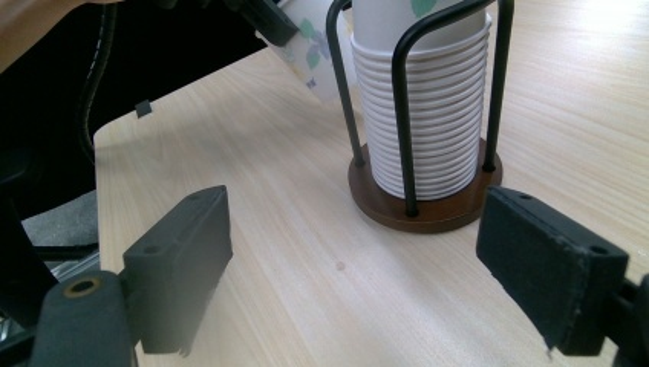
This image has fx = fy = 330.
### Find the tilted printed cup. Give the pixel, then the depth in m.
x=311, y=46, 0.253 m

